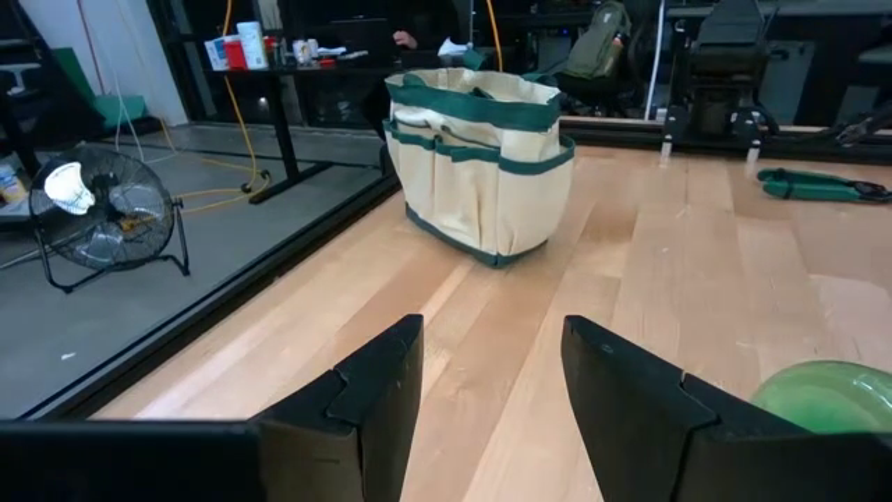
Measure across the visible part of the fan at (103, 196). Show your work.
Physical span ≈ 51.1 cm
Edges: (97, 148), (114, 270)
Span in the image = √((114 - 97)² + (270 - 148)²) = 123 px
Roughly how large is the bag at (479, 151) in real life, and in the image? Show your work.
Physical span ≈ 17.6 cm
Edges: (479, 71), (479, 260)
Span in the image = 260 - 71 = 189 px
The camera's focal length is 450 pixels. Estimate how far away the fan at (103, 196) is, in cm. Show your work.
Depth = focal length · physical span / span in the image = 450 · 51.1 / 123 = 187.0 cm
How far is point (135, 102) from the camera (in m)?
3.554
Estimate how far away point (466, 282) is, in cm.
37.6
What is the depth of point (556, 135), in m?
0.343
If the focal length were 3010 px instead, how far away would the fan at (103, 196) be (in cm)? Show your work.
Depth = focal length · physical span / span in the image = 3010 · 51.1 / 123 = 1250.5 cm
